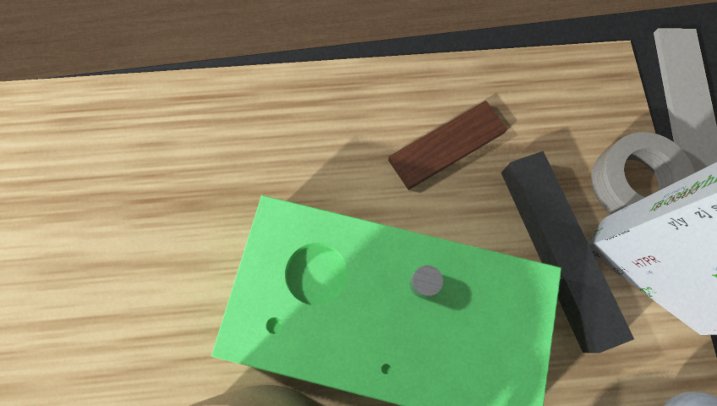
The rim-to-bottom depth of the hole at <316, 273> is 0.3 inches.
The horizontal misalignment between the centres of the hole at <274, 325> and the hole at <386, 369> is 2.3 inches.
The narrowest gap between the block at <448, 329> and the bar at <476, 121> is 1.4 inches.
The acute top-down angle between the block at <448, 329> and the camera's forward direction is 81 deg.
